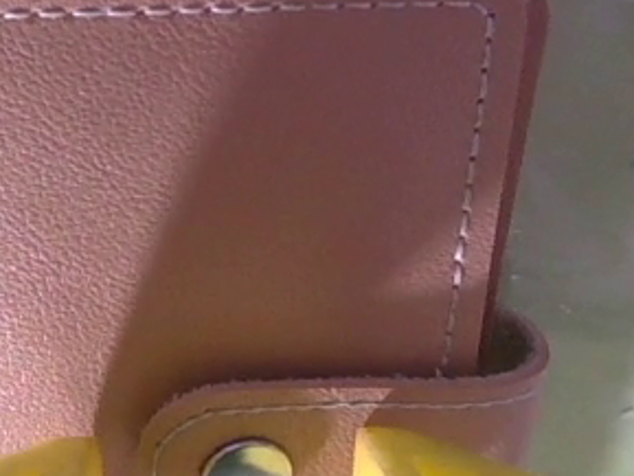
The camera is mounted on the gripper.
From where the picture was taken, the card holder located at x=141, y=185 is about 79 mm away.
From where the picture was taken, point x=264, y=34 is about 75 mm away.
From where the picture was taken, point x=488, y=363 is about 102 mm away.
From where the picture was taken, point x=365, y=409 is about 93 mm away.
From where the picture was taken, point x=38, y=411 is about 90 mm away.
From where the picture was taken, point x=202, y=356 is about 89 mm away.
